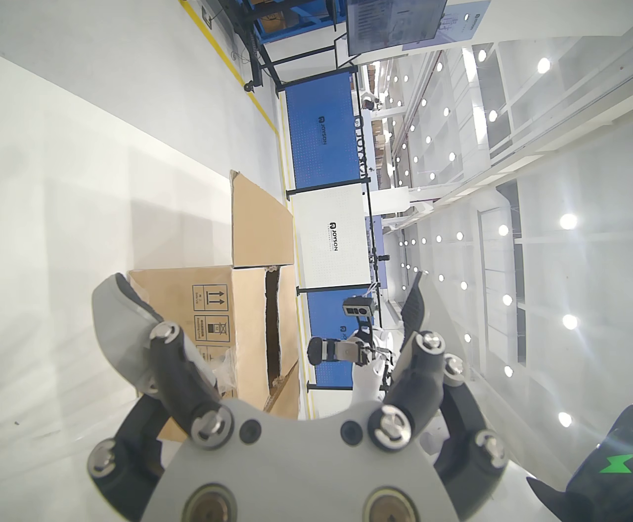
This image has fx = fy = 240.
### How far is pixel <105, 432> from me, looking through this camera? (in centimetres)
24.9 centimetres

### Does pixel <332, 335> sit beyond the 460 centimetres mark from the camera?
no

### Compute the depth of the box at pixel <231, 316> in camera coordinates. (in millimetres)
277 millimetres

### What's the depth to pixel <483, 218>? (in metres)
4.908 metres

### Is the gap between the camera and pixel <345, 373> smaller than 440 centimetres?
yes

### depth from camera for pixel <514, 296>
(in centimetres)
433.2 centimetres

